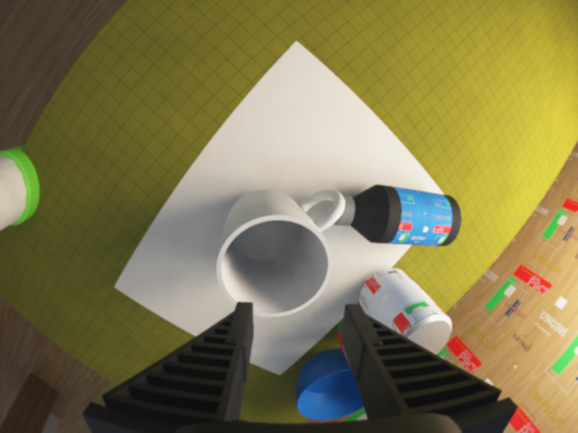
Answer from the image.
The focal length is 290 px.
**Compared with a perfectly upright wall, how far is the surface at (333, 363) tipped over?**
8°

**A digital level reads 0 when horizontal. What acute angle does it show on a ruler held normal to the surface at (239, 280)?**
2°

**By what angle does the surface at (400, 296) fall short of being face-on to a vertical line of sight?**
90°

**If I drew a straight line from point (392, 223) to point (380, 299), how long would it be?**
10.0 cm

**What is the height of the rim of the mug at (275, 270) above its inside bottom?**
8.8 cm

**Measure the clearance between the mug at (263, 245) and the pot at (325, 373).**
15.3 cm

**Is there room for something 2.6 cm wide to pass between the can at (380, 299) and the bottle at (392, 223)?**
yes

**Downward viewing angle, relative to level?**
69°

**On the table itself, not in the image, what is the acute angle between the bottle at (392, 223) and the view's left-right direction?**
8°

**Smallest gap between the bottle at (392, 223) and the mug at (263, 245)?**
0.8 cm

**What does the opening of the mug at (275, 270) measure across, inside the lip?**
8.3 cm

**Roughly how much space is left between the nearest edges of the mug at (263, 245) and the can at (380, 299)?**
10.2 cm

